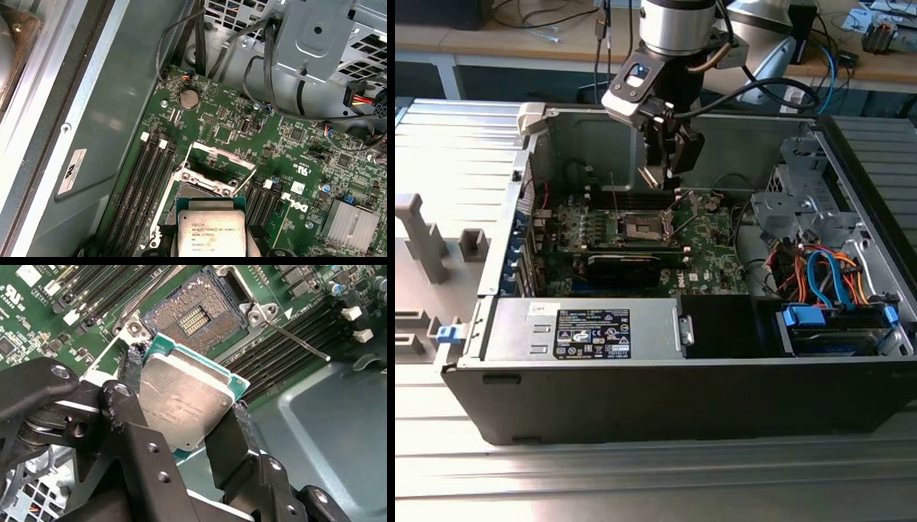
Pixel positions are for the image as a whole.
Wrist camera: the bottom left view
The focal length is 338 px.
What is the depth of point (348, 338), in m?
0.245
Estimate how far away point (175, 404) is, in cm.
15.0
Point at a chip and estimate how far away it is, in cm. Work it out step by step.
Pixel: (181, 401)
Edges: (140, 374), (220, 420)
Size in pixels = √((220 − 140)² + (420 − 374)²) = 92 px
Physical size ≈ 4.2 cm
Depth = focal length × physical size / size in pixels = 338 × 4.2 / 92 = 15.4 cm
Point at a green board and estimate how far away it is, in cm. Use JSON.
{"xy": [15, 271], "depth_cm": 22.4}
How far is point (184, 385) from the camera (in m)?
0.147
